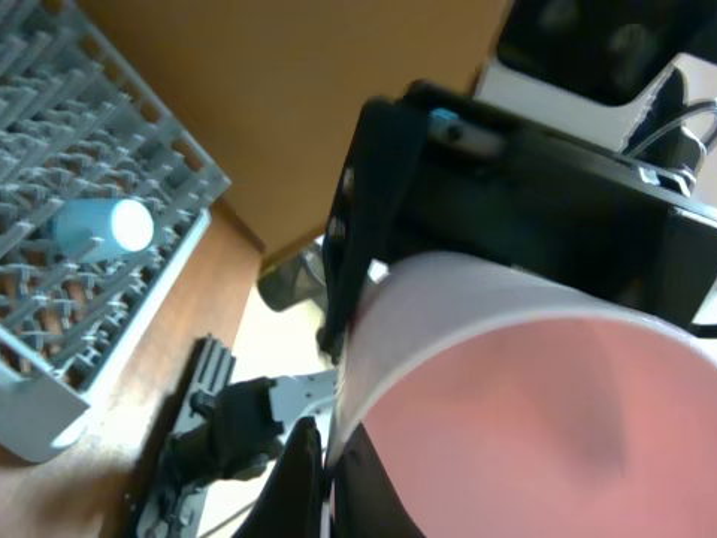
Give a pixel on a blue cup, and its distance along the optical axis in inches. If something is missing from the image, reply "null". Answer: (99, 226), 19.6 in
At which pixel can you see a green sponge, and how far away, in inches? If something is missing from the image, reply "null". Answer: null
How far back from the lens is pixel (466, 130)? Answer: It's roughly 6.4 in from the lens.
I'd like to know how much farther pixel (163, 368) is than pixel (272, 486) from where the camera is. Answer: Looks like 21.3 in.
